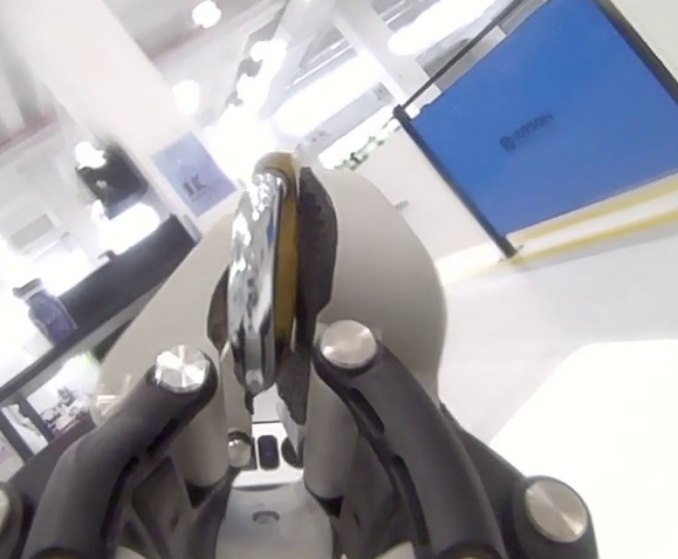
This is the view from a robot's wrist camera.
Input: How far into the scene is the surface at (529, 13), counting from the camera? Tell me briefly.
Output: Close to 2.48 meters.
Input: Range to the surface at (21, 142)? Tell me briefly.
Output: 4.28 meters, roughly.
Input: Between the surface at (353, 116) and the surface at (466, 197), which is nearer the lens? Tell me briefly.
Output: The surface at (466, 197), it seems.
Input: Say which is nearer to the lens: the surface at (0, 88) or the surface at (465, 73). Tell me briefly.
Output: The nearer one is the surface at (465, 73).
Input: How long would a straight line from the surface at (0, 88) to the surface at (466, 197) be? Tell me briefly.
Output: 3.35 meters or so.
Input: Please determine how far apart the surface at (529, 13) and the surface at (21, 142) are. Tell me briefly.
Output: 3.89 meters or so.
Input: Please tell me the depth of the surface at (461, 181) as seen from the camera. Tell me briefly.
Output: Roughly 3.55 meters from the viewpoint.
